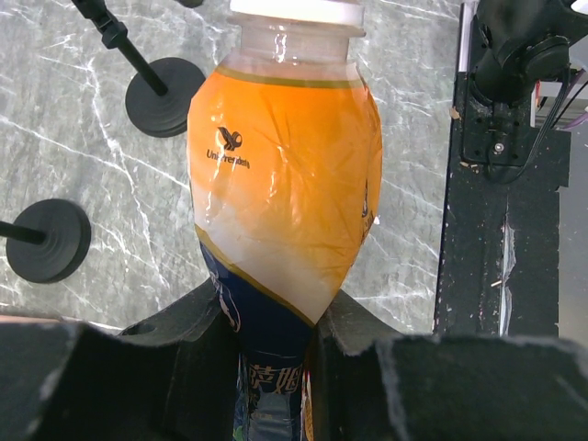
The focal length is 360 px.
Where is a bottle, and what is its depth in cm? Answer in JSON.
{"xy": [285, 130], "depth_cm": 7.5}
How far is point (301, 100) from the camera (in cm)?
7.5
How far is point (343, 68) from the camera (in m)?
0.08
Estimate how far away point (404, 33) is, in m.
0.46
